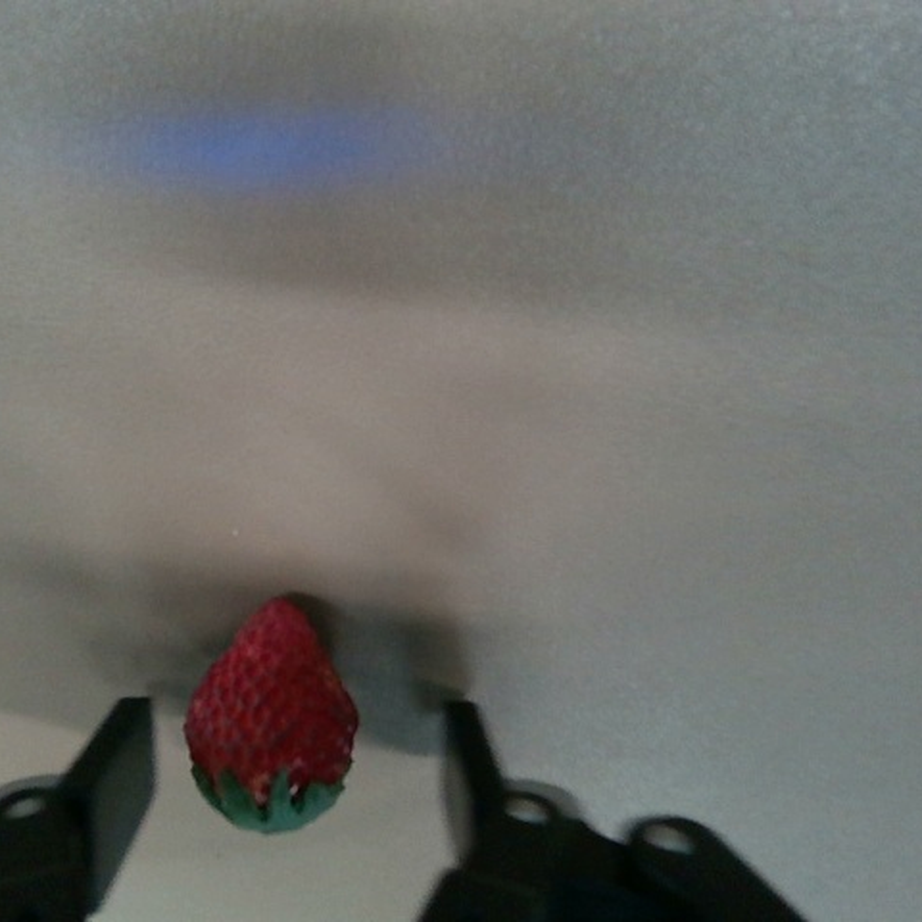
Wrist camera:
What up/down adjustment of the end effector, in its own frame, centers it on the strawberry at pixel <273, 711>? 22 millimetres up
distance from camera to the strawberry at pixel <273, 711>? 126 millimetres
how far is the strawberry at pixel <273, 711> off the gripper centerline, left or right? 3 millimetres left
